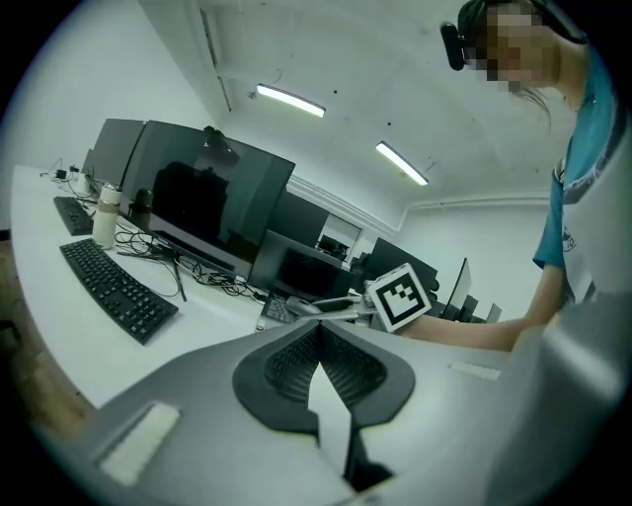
Query: From this vantage point, how far off is pixel <247, 251>? Use m. Digits only.
Result: 0.379
Query: Estimate, in the real 3D scene, the distance from pixel <207, 274> to pixel <353, 163>. Use m. Digits only.
Result: 3.603
Query: quick q: pixel <207, 274> under 0.3 m from the cam?
Result: No.
Query: Of pixel <239, 211> and pixel <353, 163>, which has the smaller depth?
Result: pixel <239, 211>
Query: Camera distance of pixel <272, 132>? Use m. Digits only.
Result: 2.710
Query: Judging from the image, how far is pixel <247, 251> from pixel <239, 211>? Use m. Digits only.
Result: 0.107
